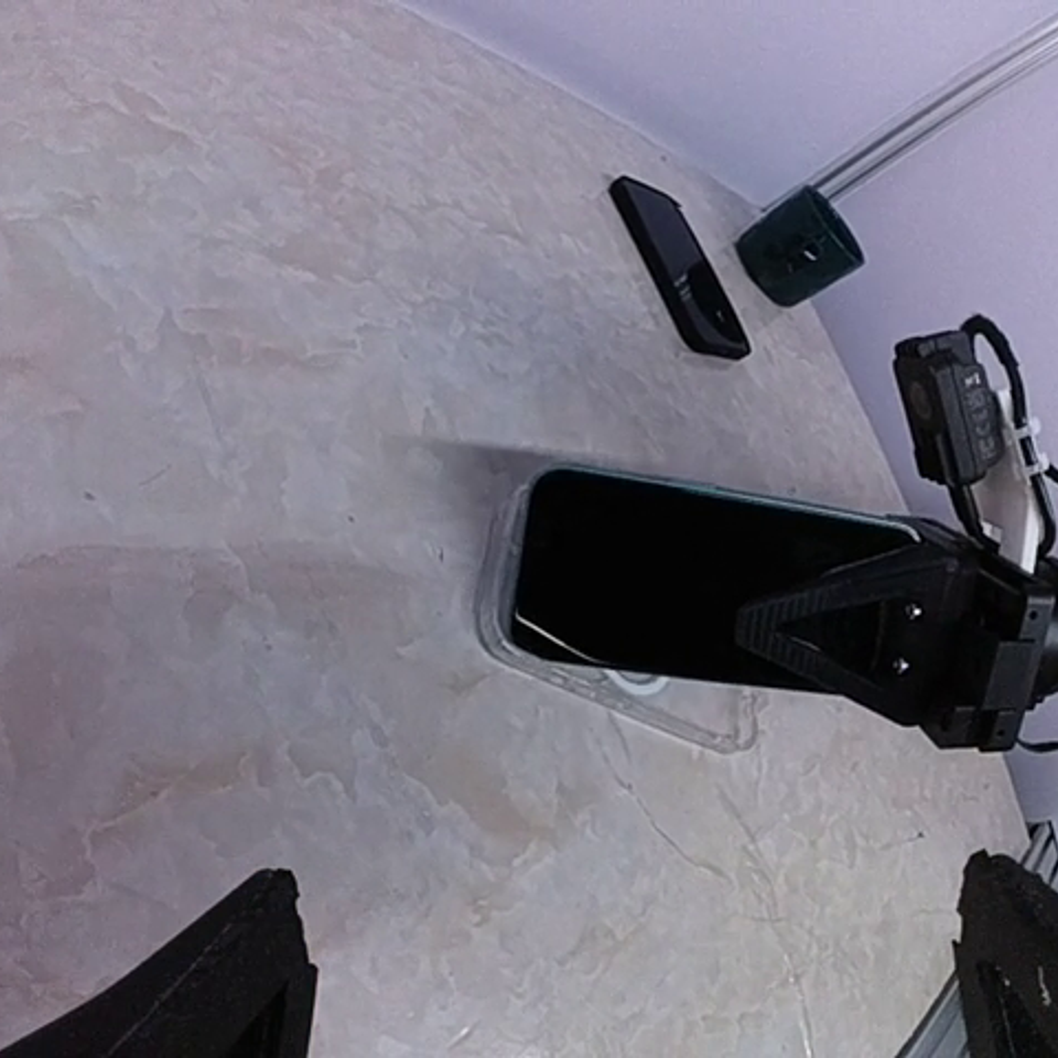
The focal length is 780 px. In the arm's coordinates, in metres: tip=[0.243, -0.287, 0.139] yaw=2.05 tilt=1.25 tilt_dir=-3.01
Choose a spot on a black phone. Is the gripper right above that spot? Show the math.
Black phone: at (642, 567)
Spot straight below the gripper: (267, 948)
Gap right in the picture ≈ 0.089 m
Gap up in the picture ≈ 0.136 m
Picture right, in the arm's axes = (cos(yaw), sin(yaw)) = (cos(2.05), sin(2.05)) = (-0.461, 0.887)
Picture up, in the arm's axes = (-sin(yaw), cos(yaw)) = (-0.887, -0.461)
Move = gap right × picture right + gap up × picture up = 0.089 × (-0.461, 0.887) + 0.136 × (-0.887, -0.461) = (-0.162, 0.016) m
Goal = tip + move = (0.243, -0.287) + (-0.162, 0.016) = (0.081, -0.271) m
Distance to move = √((-0.162)² + 0.016²) = 0.163 m
Lined up (within 0.02 m)? 0.163 ≥ 0.02, so no
